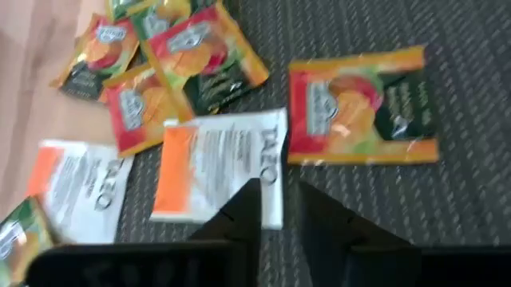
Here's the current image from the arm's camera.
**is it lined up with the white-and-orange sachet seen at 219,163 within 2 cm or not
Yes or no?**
No

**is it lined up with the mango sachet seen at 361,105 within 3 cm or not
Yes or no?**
No

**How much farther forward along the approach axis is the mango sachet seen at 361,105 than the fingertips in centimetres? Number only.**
5.2

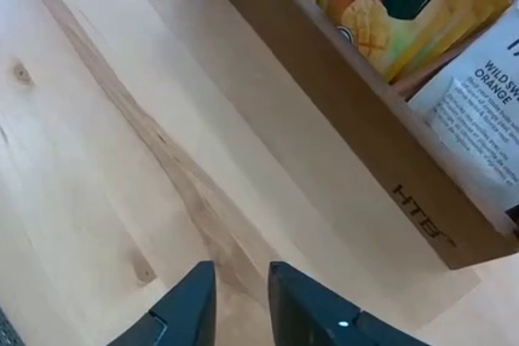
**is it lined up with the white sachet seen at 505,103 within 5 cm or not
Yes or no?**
No

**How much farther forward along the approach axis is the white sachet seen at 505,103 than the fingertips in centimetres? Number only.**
6.5

